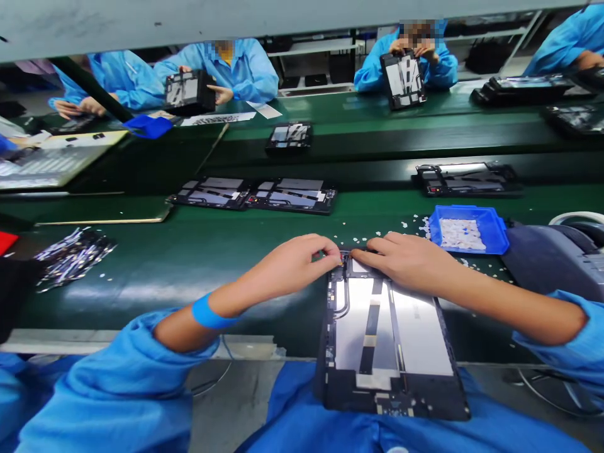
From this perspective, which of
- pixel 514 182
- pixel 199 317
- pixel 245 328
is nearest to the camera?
pixel 199 317

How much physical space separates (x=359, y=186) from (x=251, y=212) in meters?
0.32

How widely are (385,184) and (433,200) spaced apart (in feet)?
0.48

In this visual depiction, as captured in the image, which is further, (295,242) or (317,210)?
(317,210)

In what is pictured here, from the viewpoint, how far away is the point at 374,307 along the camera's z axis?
26.6 centimetres

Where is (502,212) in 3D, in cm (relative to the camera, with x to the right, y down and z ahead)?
(52.3, -4.8, 45.6)

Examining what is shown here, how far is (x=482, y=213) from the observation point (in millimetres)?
408

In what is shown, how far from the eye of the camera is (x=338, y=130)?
32.10 inches

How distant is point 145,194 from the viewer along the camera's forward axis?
0.70 meters

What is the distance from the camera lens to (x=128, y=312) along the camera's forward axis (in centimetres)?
49.0

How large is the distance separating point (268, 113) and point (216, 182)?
59.6 centimetres

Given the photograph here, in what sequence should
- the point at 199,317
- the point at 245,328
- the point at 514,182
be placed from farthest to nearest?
the point at 514,182 > the point at 245,328 > the point at 199,317

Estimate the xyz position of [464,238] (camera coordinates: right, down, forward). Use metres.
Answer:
(0.376, 0.036, 0.417)

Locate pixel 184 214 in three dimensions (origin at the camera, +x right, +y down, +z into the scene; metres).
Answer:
(-0.332, -0.044, 0.626)

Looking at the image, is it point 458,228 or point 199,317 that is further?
point 458,228

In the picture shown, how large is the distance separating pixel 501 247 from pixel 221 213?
2.220 feet

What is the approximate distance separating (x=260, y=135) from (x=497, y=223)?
34.29 inches

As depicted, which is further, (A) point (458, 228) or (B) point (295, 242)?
(A) point (458, 228)

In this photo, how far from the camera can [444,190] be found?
0.49 metres

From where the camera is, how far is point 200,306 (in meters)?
0.24

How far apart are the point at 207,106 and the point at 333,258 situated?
3.156 feet

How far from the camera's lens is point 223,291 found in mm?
246

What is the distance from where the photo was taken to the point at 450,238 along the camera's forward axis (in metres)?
0.42
